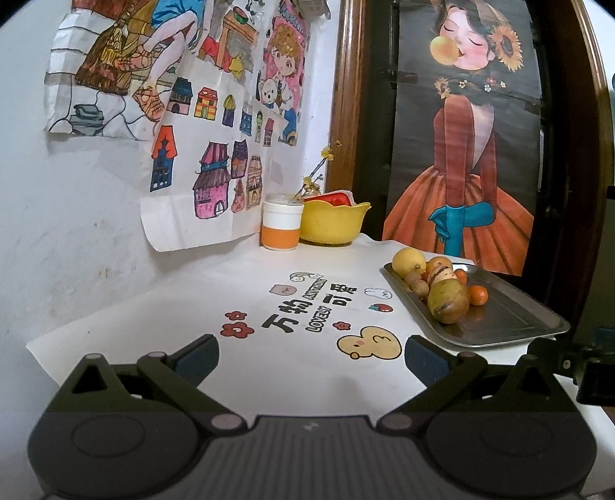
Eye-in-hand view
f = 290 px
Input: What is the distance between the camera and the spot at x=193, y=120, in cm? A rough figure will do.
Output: about 33 centimetres
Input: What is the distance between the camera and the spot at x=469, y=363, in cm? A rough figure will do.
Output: about 8 centimetres
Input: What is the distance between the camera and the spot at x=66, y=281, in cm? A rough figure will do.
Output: about 20 centimetres
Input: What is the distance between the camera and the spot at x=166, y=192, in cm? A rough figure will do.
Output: about 32 centimetres
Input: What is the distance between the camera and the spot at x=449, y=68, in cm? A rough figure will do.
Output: about 84 centimetres
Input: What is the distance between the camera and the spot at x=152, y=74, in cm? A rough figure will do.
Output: about 25 centimetres
